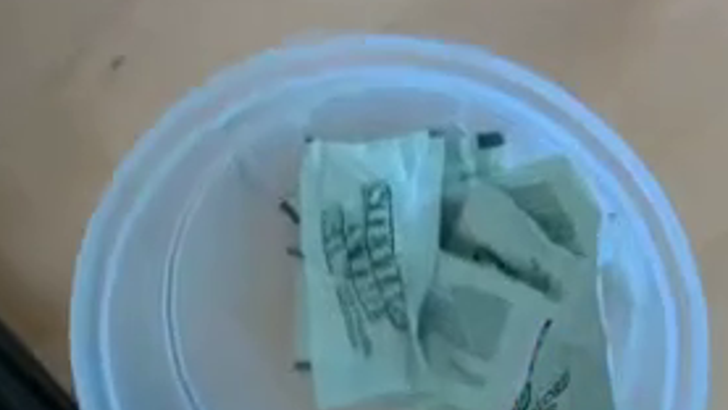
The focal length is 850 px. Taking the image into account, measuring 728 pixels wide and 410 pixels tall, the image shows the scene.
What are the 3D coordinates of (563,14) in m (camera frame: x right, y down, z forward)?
(0.049, -0.045, 0.210)

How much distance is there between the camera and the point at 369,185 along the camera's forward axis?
188 millimetres

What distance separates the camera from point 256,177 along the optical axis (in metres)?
0.223

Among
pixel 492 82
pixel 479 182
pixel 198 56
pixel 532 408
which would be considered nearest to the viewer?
pixel 532 408

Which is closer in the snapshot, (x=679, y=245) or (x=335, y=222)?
(x=679, y=245)

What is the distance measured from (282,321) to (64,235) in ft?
0.210

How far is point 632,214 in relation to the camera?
133mm

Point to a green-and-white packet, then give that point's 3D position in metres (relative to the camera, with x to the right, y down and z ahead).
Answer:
(566,403), at (0.023, 0.022, 0.093)

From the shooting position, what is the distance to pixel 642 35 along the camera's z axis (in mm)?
208

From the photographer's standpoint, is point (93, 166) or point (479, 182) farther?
point (93, 166)

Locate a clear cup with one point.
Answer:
(159, 335)

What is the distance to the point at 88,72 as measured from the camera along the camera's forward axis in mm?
228

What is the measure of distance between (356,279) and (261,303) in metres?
0.046

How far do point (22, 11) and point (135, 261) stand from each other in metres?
0.110

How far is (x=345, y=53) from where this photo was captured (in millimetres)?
131

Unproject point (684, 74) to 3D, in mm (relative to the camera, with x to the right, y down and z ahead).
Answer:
(78, -31, 209)

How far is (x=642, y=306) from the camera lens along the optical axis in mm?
138

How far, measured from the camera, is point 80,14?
226mm

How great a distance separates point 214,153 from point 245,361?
3.95 inches
